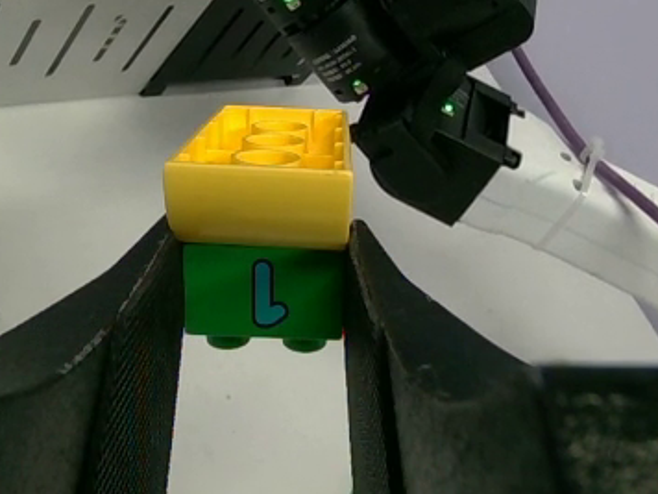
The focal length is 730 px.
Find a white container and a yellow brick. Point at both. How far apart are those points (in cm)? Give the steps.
White container: pixel (41, 28), depth ≈ 45.3 cm
Yellow brick: pixel (263, 176), depth ≈ 12.1 cm
Difference in the image plane ≈ 17.2 cm
Depth difference = 45.3 - 12.1 = 33.2 cm
Distance = sqrt(difference in the image plane^2 + depth difference^2) = sqrt(17.2^2 + 33.2^2) = 37.4 cm
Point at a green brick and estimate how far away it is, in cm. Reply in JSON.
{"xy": [226, 278], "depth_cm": 13.0}
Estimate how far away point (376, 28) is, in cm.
37.4
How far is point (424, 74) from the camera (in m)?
0.375
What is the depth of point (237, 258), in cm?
12.9
